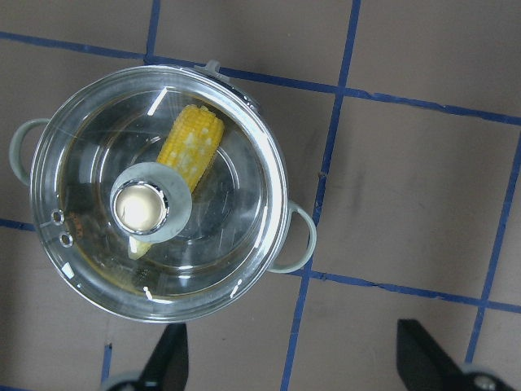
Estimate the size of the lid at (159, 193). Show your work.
True size ≈ 23.9 cm
Edges: (159, 66), (159, 321)
Size in pixels = 321 - 66 = 255 px
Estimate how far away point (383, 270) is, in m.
0.493
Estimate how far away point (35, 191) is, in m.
0.355
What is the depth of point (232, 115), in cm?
35.0
